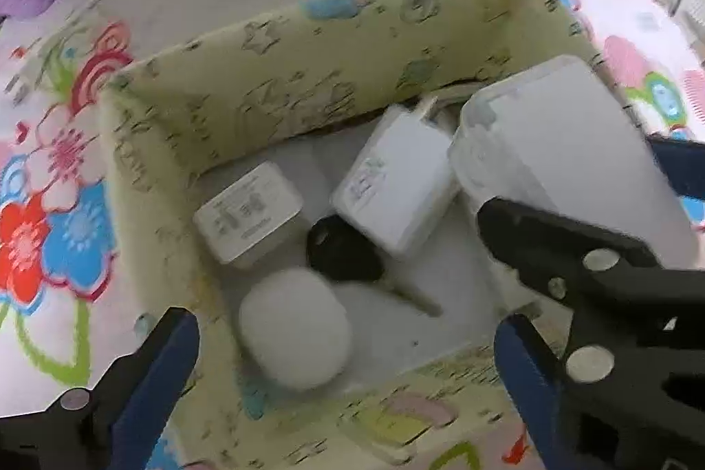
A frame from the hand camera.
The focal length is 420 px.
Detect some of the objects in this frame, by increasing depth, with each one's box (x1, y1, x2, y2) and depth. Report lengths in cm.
- white round object: [239, 268, 353, 391]; 17.7 cm
- white power adapter: [332, 97, 457, 258]; 18.3 cm

